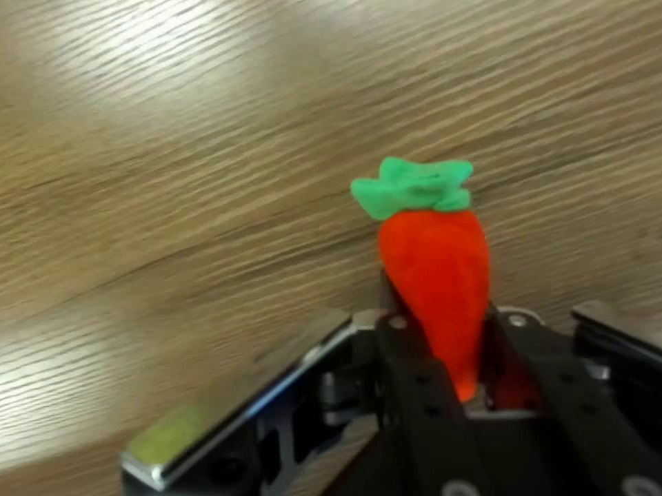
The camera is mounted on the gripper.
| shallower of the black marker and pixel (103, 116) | Not visible |
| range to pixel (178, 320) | 0.240m |
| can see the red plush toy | 1 |
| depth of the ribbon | Ribbon not found |
